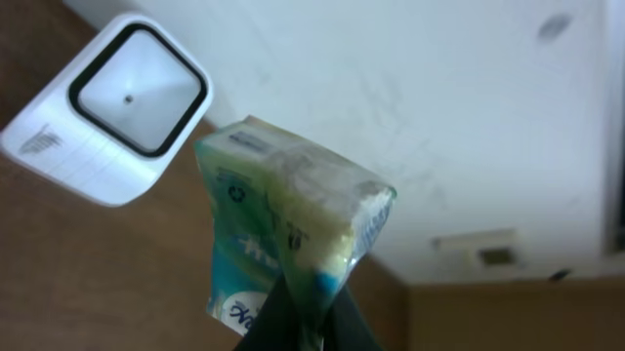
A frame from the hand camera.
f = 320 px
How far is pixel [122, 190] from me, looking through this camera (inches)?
Around 9.5 inches.
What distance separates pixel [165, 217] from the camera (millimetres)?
Around 309 millimetres.
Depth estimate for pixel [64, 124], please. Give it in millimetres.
Around 200 millimetres.
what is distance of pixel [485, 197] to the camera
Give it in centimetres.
Around 43.1 centimetres.
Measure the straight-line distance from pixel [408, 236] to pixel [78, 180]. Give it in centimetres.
Around 48.2 centimetres.
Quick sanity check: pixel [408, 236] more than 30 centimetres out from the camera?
Yes.
